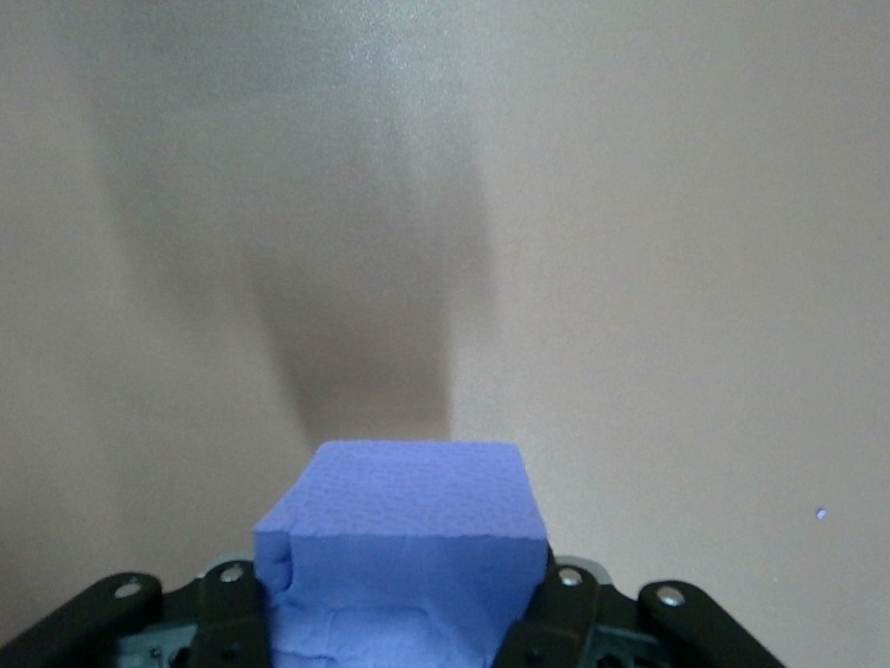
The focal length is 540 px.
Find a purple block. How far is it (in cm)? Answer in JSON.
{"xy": [403, 553], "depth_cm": 10.7}
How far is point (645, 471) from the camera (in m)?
0.25
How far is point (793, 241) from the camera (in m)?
0.24
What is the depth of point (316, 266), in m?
0.22
